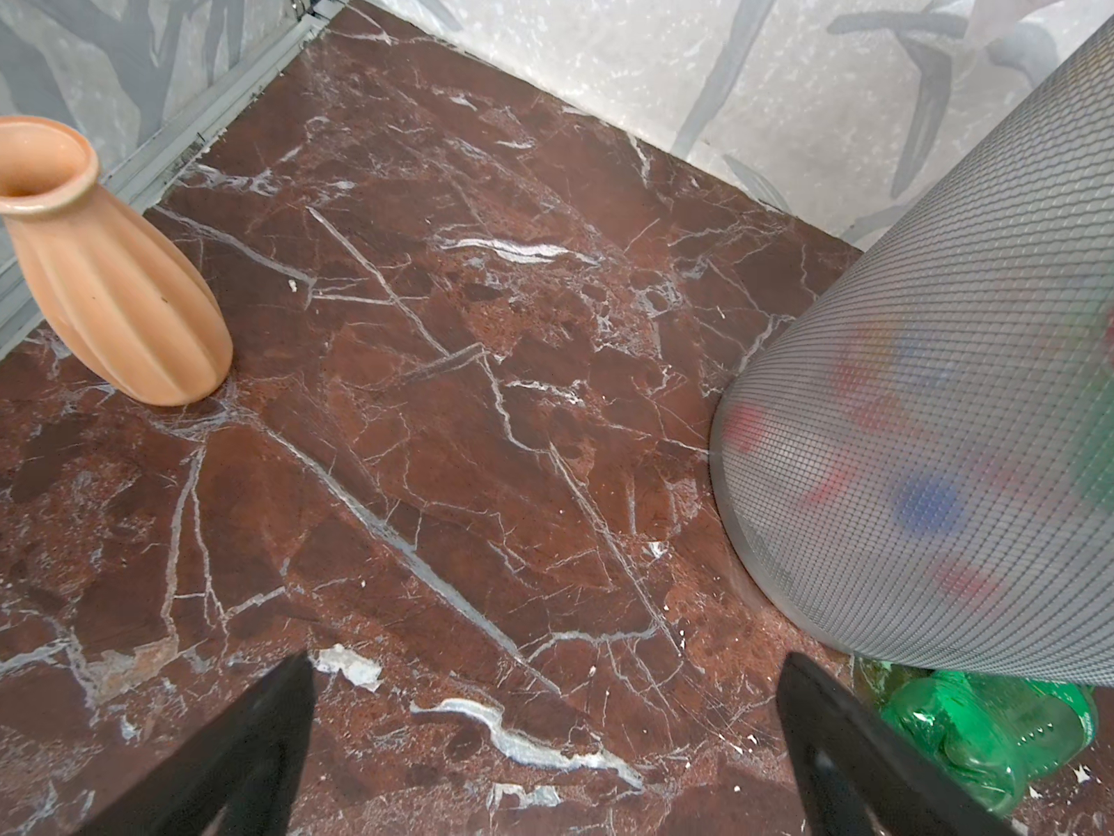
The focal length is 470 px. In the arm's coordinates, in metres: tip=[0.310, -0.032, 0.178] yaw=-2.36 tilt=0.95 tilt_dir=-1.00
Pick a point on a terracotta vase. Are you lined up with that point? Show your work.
Terracotta vase: pixel (122, 294)
Spot straight below the gripper: (447, 675)
Offset right in the image ~ -0.146 m
Offset up in the image ~ 0.127 m
Image right, in the arm's axes = (cos(yaw), sin(yaw)) = (cos(-2.36), sin(-2.36)) = (-0.710, -0.704)
Image up, in the arm's axes = (-sin(yaw), cos(yaw)) = (0.704, -0.710)
Move = offset right * image right + offset up * image up = -0.146 * (-0.710, -0.704) + 0.127 * (0.704, -0.710) = (0.193, 0.013) m
Goal = tip + move = (0.310, -0.032) + (0.193, 0.013) = (0.503, -0.019) m
Distance to move = sqrt(0.193**2 + 0.013**2) = 0.193 m
Lined up (within 0.02 m)? 0.193 >= 0.02, so no
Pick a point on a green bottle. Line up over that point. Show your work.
Green bottle: pixel (999, 729)
Spot straight below the gripper: (447, 675)
Offset right in the image ~ 0.284 m
Offset up in the image ~ -0.028 m
Image right, in the arm's axes = (cos(yaw), sin(yaw)) = (cos(-2.36), sin(-2.36)) = (-0.710, -0.704)
Image up, in the arm's axes = (-sin(yaw), cos(yaw)) = (0.704, -0.710)
Move = offset right * image right + offset up * image up = 0.284 * (-0.710, -0.704) + (-0.028) * (0.704, -0.710) = (-0.221, -0.180) m
Goal = tip + move = (0.310, -0.032) + (-0.221, -0.180) = (0.089, -0.212) m
Distance to move = sqrt((-0.221)**2 + (-0.180)**2) = 0.285 m
Lined up before moving (within 0.02 m)? 0.285 >= 0.02, so no
